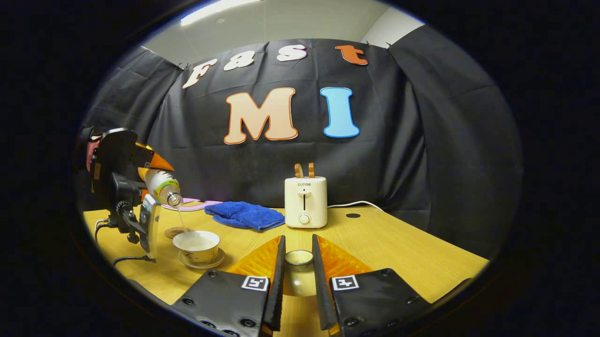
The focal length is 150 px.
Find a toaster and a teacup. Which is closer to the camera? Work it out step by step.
Toaster: pixel (305, 188), depth ≈ 42.5 cm
Teacup: pixel (197, 242), depth ≈ 20.6 cm
Comparison: 20.6 < 42.5
Closer: teacup
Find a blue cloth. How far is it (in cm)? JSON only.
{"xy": [240, 214], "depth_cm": 47.6}
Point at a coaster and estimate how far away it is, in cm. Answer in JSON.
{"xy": [207, 266], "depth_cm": 16.9}
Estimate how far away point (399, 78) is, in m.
0.570
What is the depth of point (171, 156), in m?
0.764
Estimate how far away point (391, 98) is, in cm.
59.6
